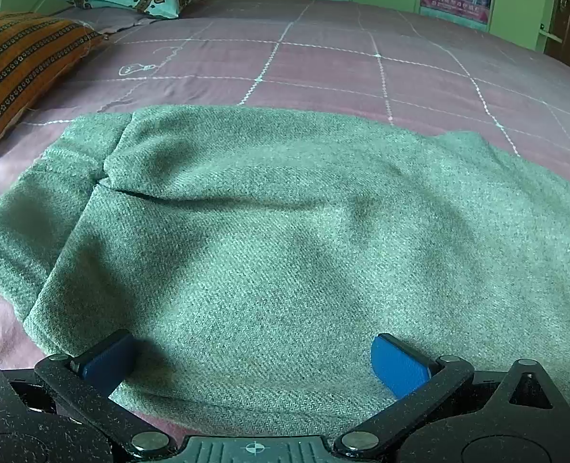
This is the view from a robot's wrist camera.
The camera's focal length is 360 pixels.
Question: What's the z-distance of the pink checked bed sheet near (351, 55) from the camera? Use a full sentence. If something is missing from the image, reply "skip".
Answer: The depth at the pink checked bed sheet near (351, 55) is 19.1 inches.

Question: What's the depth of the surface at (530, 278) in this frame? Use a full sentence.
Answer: The distance from the camera to the surface at (530, 278) is 7.0 inches.

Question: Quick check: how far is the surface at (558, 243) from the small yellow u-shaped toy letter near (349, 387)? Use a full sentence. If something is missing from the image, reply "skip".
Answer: skip

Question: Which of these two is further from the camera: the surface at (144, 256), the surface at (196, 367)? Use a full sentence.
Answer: Comparing the surface at (144, 256) with the surface at (196, 367), the object at greater depth is the surface at (144, 256).

